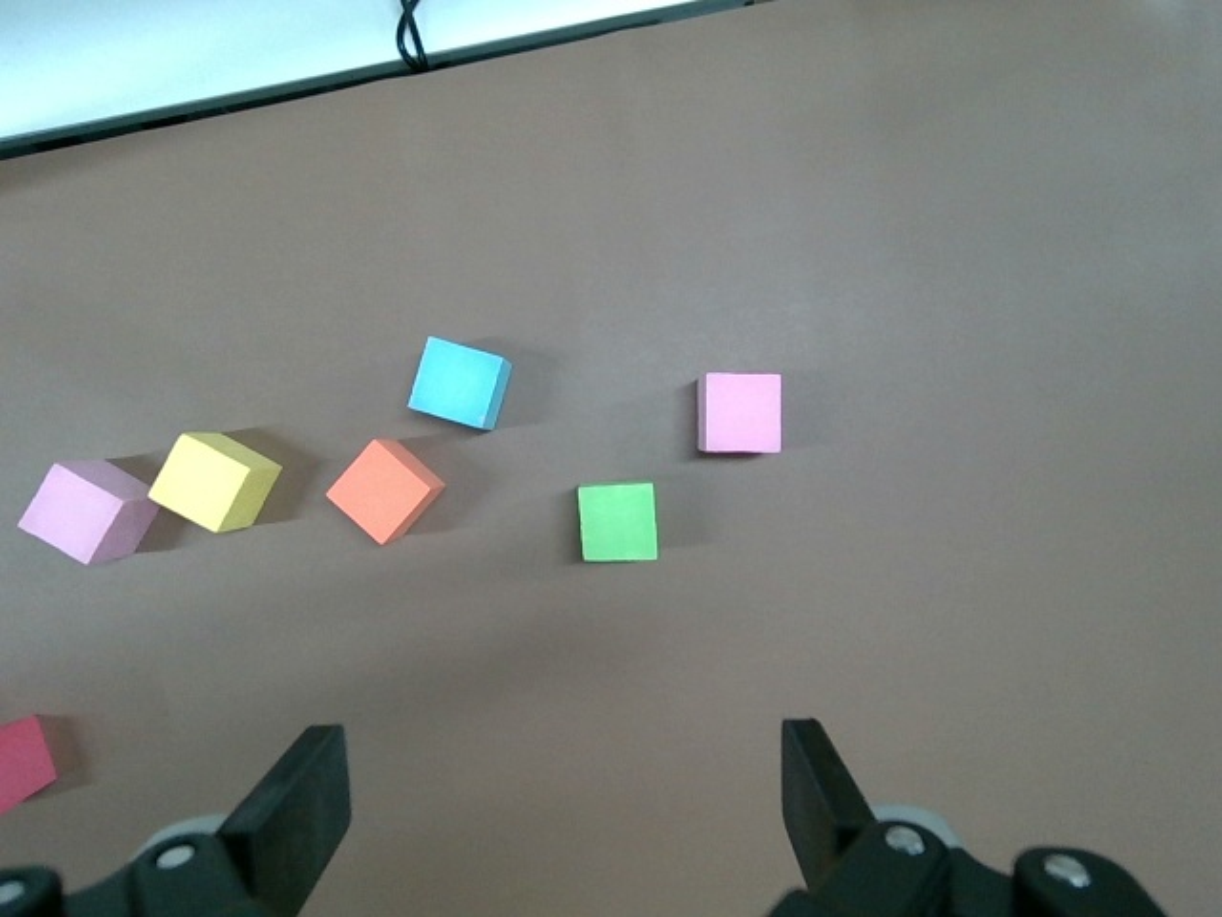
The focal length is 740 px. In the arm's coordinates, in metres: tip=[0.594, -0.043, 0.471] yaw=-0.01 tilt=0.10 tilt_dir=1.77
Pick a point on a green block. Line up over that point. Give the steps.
Green block: at (617, 514)
Going straight down, the gripper lands at: (607, 526)
Error right in the image ≈ 0.009 m
Error up in the image ≈ 0.009 m
Image right, in the arm's axes = (cos(yaw), sin(yaw)) = (cos(-0.01), sin(-0.01)) = (1.000, -0.010)
Image up, in the arm's axes = (-sin(yaw), cos(yaw)) = (0.010, 1.000)
Move = error right * image right + error up * image up = 0.009 * (1.000, -0.010) + 0.009 * (0.010, 1.000) = (0.009, 0.009) m
New position = tip + move = (0.594, -0.043) + (0.009, 0.009) = (0.603, -0.034) m
Distance to move = sqrt(0.009^2 + 0.009^2) = 0.013 m
Lined up to begin with (within 0.02 m)? 0.013 < 0.02, so yes
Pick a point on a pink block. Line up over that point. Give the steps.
Pink block: at (739, 402)
Going straight down, the gripper lands at: (607, 526)
Error right in the image ≈ 0.105 m
Error up in the image ≈ 0.097 m
Image right, in the arm's axes = (cos(yaw), sin(yaw)) = (cos(-0.01), sin(-0.01)) = (1.000, -0.010)
Image up, in the arm's axes = (-sin(yaw), cos(yaw)) = (0.010, 1.000)
Move = error right * image right + error up * image up = 0.105 * (1.000, -0.010) + 0.097 * (0.010, 1.000) = (0.106, 0.096) m
New position = tip + move = (0.594, -0.043) + (0.106, 0.096) = (0.700, 0.053) m
Distance to move = sqrt(0.106^2 + 0.096^2) = 0.143 m
Lined up to begin with (within 0.02 m)? 0.143 >= 0.02, so no
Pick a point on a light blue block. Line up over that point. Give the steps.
Light blue block: at (461, 383)
Going straight down, the gripper lands at: (607, 526)
Error right in the image ≈ -0.113 m
Error up in the image ≈ 0.114 m
Image right, in the arm's axes = (cos(yaw), sin(yaw)) = (cos(-0.01), sin(-0.01)) = (1.000, -0.010)
Image up, in the arm's axes = (-sin(yaw), cos(yaw)) = (0.010, 1.000)
Move = error right * image right + error up * image up = -0.113 * (1.000, -0.010) + 0.114 * (0.010, 1.000) = (-0.112, 0.115) m
New position = tip + move = (0.594, -0.043) + (-0.112, 0.115) = (0.482, 0.072) m
Distance to move = sqrt((-0.112)^2 + 0.115^2) = 0.161 m
Lined up to begin with (within 0.02 m)? 0.161 >= 0.02, so no
